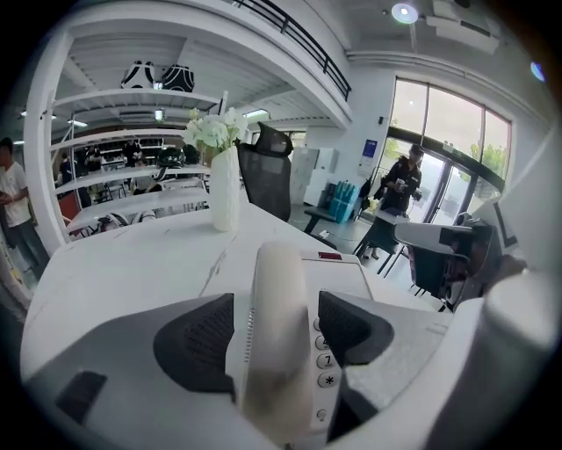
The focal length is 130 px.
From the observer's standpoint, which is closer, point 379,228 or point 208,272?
point 208,272

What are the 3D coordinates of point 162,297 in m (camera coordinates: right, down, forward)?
(-0.174, 0.107, 0.148)

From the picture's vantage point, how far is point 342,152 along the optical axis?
3214 mm

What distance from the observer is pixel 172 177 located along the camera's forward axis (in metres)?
1.75

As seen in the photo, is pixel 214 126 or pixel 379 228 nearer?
pixel 214 126

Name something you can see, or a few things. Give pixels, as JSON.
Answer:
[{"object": "handset", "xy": [279, 308]}]

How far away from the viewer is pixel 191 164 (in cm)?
164.9

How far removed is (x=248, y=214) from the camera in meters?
0.44

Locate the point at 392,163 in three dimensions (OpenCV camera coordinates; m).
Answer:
(2.894, -1.591, 2.575)

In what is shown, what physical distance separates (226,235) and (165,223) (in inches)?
7.49

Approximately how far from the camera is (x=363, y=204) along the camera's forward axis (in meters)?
3.09

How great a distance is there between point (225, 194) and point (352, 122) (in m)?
4.29

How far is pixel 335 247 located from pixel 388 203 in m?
1.07

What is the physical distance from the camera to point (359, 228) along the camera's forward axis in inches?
113.04

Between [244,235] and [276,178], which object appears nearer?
[244,235]

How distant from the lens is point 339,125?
2.82 m

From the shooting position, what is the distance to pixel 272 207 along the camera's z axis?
2.773 feet

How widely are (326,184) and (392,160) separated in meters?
1.90
